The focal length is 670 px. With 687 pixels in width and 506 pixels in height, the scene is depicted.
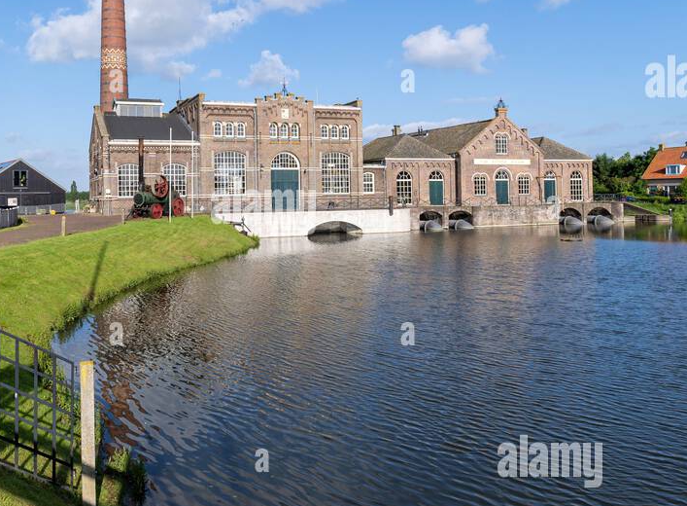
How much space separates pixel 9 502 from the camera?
7452mm

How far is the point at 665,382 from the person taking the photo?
679 inches

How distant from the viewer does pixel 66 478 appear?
961cm

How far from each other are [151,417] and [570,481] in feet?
26.5

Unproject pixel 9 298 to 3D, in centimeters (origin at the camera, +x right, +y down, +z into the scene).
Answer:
(-1046, 141, 1977)

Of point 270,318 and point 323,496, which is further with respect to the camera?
point 270,318

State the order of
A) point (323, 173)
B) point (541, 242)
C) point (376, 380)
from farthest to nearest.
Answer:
1. point (323, 173)
2. point (541, 242)
3. point (376, 380)

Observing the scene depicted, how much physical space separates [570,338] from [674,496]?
11413 millimetres

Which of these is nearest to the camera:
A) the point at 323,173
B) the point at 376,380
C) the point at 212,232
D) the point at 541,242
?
the point at 376,380

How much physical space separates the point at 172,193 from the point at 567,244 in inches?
1463

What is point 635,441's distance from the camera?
13.3 meters

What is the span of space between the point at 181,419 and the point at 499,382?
792 centimetres

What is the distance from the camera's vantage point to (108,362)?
17.6m

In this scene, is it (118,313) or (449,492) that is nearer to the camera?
(449,492)

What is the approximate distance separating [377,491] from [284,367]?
24.5 ft

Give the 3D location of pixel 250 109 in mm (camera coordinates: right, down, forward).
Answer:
(-10124, -15341, 70688)

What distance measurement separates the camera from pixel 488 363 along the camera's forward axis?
18813 millimetres

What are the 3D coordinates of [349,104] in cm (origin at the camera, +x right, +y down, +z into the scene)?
(43, -1694, 7690)

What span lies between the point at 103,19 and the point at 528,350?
200 ft

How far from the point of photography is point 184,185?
6810 cm

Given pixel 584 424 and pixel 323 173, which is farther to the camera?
pixel 323 173

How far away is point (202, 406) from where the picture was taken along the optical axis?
14532mm

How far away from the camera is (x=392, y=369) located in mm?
17952
